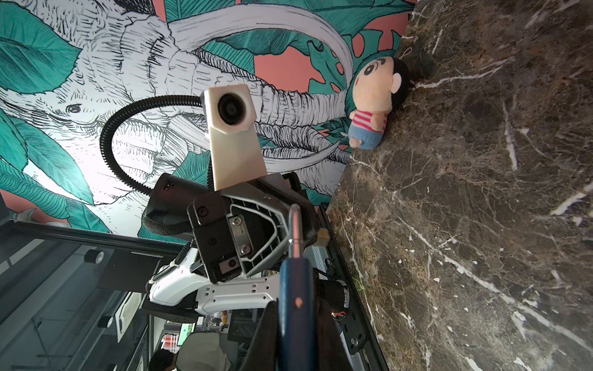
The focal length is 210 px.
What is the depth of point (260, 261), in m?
0.15
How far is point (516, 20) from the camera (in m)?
0.26
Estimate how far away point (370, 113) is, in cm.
43.8
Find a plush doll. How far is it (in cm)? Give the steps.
Location: (381, 83)
Opposite edges: (352, 97), (395, 108)
Span in the image = sqrt((395 - 352)**2 + (108 - 97)**2) = 44 px
Actual span ~ 9.0 cm
Distance from the camera = focal length * actual span / span in the image = 210 * 9.0 / 44 = 43.0 cm
